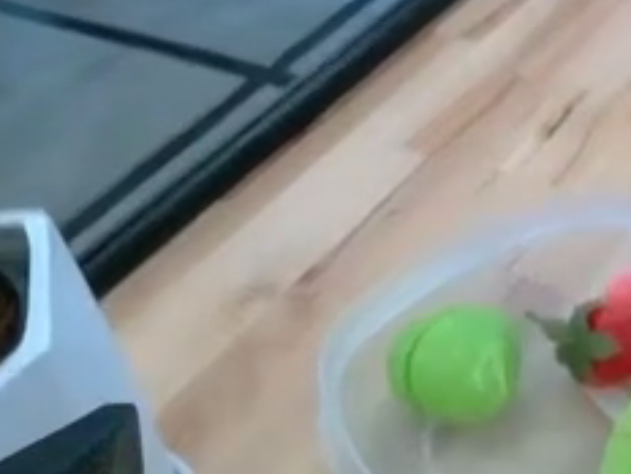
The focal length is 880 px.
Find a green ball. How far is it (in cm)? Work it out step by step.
Location: (455, 363)
Endpoints: (390, 365), (518, 365)
Size in the image = 518 − 390 = 128 px
Physical size ≈ 5.0 cm
Distance = focal length × physical size ÷ size in the image = 880 × 5.0 ÷ 128 = 34.4 cm
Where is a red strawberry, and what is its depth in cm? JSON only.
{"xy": [621, 325], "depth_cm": 34.9}
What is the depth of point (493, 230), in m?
0.385
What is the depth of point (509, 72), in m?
0.554
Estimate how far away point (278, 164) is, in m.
0.547
